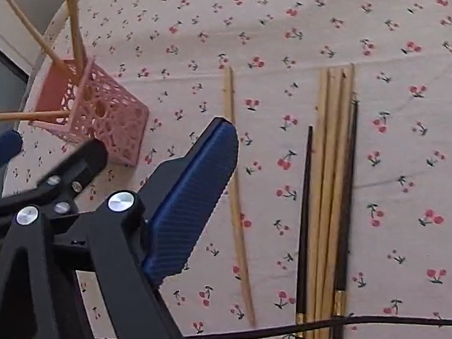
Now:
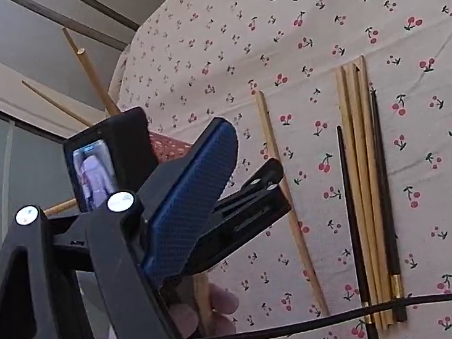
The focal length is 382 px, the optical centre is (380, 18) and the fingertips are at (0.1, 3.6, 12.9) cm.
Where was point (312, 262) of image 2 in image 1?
[246, 259]
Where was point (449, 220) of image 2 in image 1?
[410, 246]
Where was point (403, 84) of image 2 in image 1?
[389, 103]
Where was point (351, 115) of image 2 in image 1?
[327, 119]
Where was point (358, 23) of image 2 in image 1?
[355, 32]
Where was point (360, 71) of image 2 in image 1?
[346, 78]
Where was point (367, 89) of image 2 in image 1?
[350, 97]
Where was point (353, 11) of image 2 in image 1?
[352, 19]
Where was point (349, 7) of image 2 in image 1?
[349, 13]
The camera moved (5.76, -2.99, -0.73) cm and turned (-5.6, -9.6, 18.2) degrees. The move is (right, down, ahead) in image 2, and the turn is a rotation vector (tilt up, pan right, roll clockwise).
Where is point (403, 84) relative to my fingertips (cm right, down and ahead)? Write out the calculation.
Match in image 1: (389, 103)
Lens distortion: small
Without the rotation = (389, 103) rotated by (5.6, 9.6, -18.2) degrees = (473, 49)
Disparity in x = 473 - 403 = 70 px
Pixels from centre = 473 - 380 = 93 px
Depth = (focal length * move right - pixels from centre * move ahead) / disparity = (382 * 5.76 - 93 * (-0.73)) / 70 = (2200.32 - (-67.89)) / 70 = 2268.21 / 70 = 32.4 cm
Right of the camera = (x - centre x) * depth / focal length = (403 - 380) * 32.4 / 382 = 2.0 cm
Down from the camera = (y - centre y) * depth / focal length = (84 - 18) * 32.4 / 382 = 5.6 cm
From the fingertips = (right, down, depth) - fingertips = (2.0, 5.6, 32.4) - (0.1, 3.6, 12.9) = (1.9, 2.0, 19.5) cm
Between the fingers? no
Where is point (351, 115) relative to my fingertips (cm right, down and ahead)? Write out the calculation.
Match in image 1: (327, 119)
Lens distortion: small
Without the rotation = (327, 119) rotated by (5.6, 9.6, -18.2) degrees = (418, 81)
Disparity in x = 418 - 351 = 67 px
Pixels from centre = 418 - 380 = 38 px
Depth = (focal length * move right - pixels from centre * move ahead) / disparity = (382 * 5.76 - 38 * (-0.73)) / 67 = (2200.32 - (-27.74)) / 67 = 2228.06 / 67 = 33.3 cm
Right of the camera: about -2.6 cm
Down from the camera: about 8.6 cm
From the fingertips = (right, down, depth) - fingertips = (-2.6, 8.6, 33.3) - (0.1, 3.6, 12.9) = (-2.7, 5.0, 20.4) cm
Between the fingers? no
